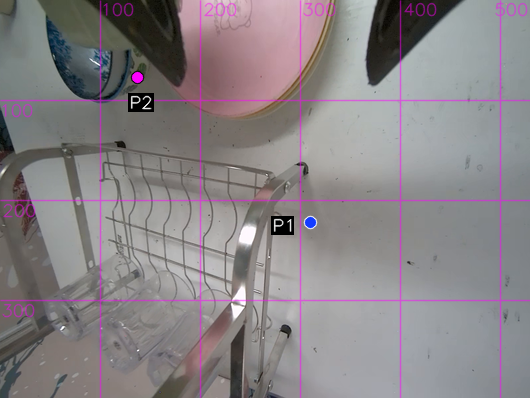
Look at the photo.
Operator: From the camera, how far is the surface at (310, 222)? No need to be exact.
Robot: 28 centimeters
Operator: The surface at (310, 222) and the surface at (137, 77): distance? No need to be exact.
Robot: 28 centimeters
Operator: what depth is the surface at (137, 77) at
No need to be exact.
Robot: 29 centimeters
